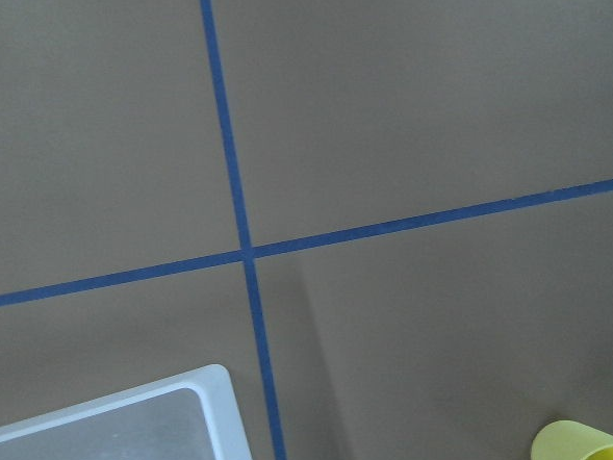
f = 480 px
pixel [557, 376] depth: 40.2 cm
pixel [93, 383] depth (from camera): 42.1 cm
lens-to-pixel [128, 20] distance: 44.1 cm
point-to-point distance pixel [323, 98]–pixel [132, 116]: 17.0 cm
range to pixel [132, 116]: 43.5 cm
